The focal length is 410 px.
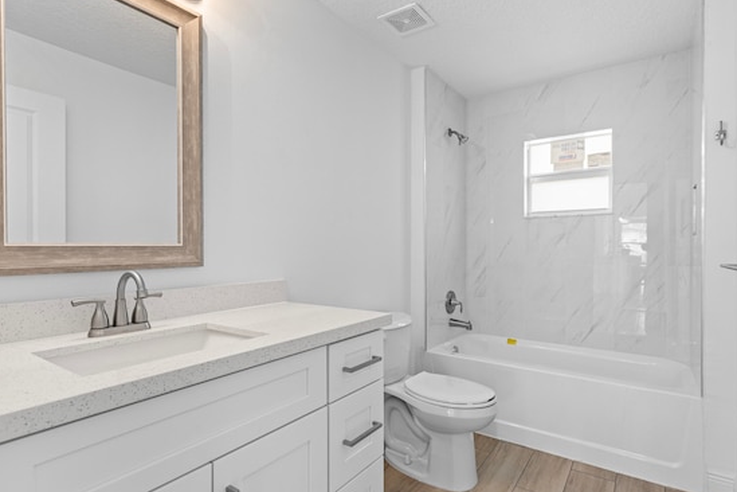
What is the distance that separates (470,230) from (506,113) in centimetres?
97

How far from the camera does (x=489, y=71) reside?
2.92 meters

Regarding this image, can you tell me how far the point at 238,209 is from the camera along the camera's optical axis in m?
1.70

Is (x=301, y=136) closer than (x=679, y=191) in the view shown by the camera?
Yes

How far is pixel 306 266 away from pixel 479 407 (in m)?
1.06

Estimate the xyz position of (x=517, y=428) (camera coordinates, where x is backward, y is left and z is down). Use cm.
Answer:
(-241, -88, 108)

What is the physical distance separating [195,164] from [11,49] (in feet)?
1.83

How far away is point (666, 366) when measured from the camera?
2485mm

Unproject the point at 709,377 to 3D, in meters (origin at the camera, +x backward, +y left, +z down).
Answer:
(-1.87, -1.59, 0.61)

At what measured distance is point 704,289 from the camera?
1.91 metres

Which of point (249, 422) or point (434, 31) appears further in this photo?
point (434, 31)

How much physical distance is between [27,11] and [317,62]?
47.2 inches

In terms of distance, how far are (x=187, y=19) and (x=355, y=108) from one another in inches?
40.3

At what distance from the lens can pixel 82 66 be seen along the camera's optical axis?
130 cm

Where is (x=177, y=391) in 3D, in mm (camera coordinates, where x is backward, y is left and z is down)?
(-847, 387, 297)

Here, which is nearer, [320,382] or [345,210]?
[320,382]

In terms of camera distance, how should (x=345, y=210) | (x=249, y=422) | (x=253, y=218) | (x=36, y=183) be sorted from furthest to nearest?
(x=345, y=210)
(x=253, y=218)
(x=36, y=183)
(x=249, y=422)

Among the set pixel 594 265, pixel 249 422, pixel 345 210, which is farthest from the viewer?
pixel 594 265

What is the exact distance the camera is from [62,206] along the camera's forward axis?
123cm

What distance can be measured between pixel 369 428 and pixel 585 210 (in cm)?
236

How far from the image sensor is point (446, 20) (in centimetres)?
226

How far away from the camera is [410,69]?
2.88 metres

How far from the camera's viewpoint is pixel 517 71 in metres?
2.91
